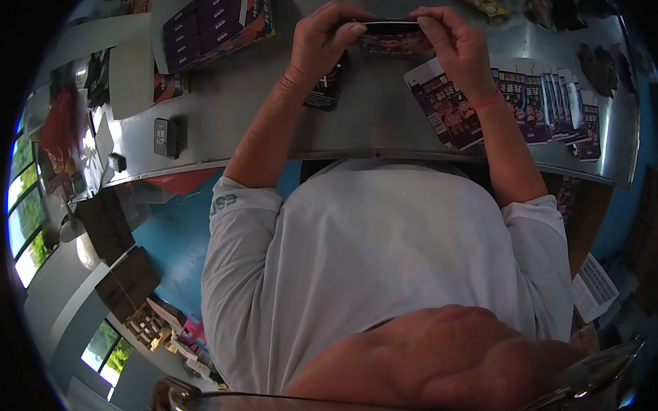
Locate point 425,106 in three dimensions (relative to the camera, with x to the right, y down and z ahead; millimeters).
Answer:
(146, -155, 292)

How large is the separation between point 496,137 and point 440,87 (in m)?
0.122

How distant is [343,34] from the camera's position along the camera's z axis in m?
0.178

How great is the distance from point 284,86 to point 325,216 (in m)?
0.165

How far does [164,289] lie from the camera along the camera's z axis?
2.380m

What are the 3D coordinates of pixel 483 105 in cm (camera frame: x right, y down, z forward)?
(17.6, -11.9, 19.1)

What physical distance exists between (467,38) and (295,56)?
0.614 ft

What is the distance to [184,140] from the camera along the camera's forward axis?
43.7 centimetres

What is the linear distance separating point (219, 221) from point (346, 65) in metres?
0.284

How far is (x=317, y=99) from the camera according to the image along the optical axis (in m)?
0.313

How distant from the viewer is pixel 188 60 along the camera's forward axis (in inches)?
9.35

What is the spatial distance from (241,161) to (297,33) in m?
0.173

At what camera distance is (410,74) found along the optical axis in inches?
10.89

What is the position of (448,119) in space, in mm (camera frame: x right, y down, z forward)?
(182, -136, 289)

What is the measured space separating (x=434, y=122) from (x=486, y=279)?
0.246m

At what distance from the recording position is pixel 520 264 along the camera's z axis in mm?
153

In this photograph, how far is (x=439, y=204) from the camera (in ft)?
0.680

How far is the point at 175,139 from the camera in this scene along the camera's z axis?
0.404 meters
